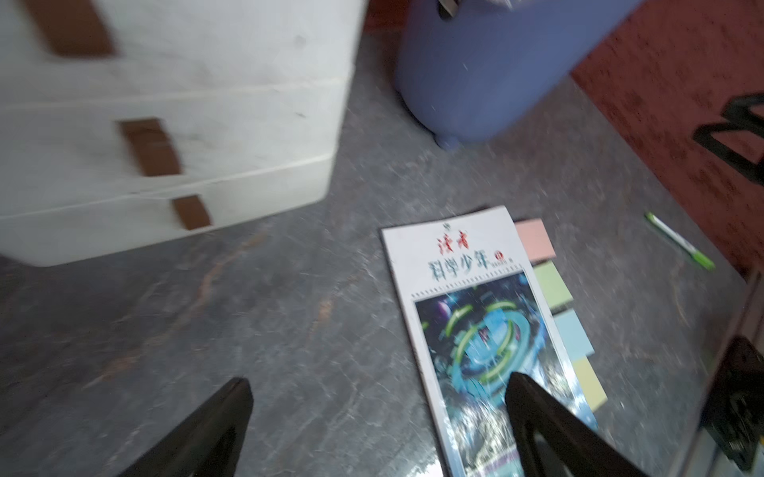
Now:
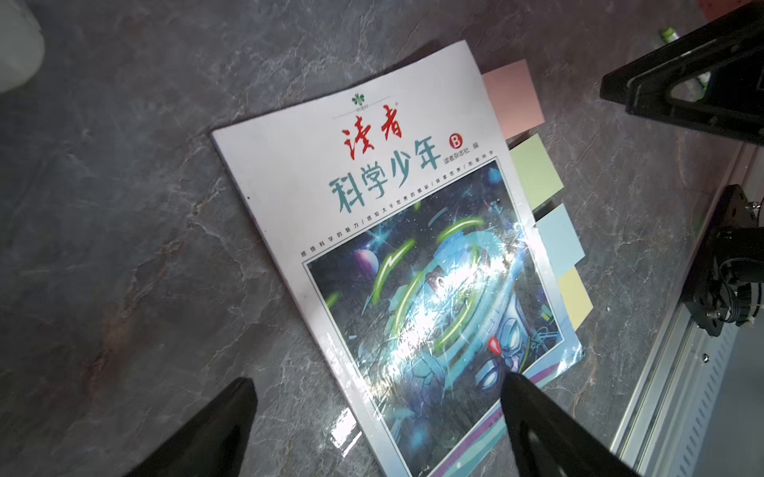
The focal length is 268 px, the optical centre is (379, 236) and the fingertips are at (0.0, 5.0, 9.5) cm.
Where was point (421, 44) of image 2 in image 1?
[480, 204]
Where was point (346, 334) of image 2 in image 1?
[430, 348]
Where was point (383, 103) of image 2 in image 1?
[459, 229]
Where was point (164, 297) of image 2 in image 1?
[346, 300]
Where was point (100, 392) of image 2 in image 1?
[312, 337]
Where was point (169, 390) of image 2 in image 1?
[339, 348]
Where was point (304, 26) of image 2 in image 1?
[423, 190]
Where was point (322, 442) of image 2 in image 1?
[408, 416]
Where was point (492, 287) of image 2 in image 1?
[522, 351]
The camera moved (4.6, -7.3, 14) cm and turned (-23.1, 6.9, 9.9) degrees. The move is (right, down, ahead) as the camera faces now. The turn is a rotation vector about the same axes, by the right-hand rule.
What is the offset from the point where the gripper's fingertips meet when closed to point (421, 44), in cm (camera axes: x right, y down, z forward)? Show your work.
In image 1: (480, 204)
Lens distortion: small, but non-square pixels can throw off triangulation
Depth by eye ~ 21.1 cm
Right of the camera ~ 3.4 cm
Down from the camera ~ -14.2 cm
Offset = (right, down, depth) - fingertips = (3.4, -14.2, 21.1) - (0.0, 5.0, 9.5) = (3.4, -19.2, 11.6) cm
Between the fingers? no
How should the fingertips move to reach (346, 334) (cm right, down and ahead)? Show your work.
In image 1: (430, 348)
Lens distortion: small
With the camera's turn undone = (430, 348) rotated by (23.1, -6.9, -9.9) degrees = (402, 227)
Parallax in y = 227 - 334 = -107 px
Pixels from centre = 227 - 236 = -9 px
Depth = (focal length * move down - pixels from centre * move ahead) / parallax = (268 * (-7.3) - (-9) * 14) / (-107) = (-1956.4 - (-126)) / (-107) = -1830.4 / (-107) = 17.1 cm
Right of the camera ~ -2.1 cm
Down from the camera ~ 5.9 cm
Offset = (right, down, depth) - fingertips = (-2.1, 5.9, 17.1) - (0.0, 5.0, 9.5) = (-2.1, 0.9, 7.6) cm
Between the fingers? no
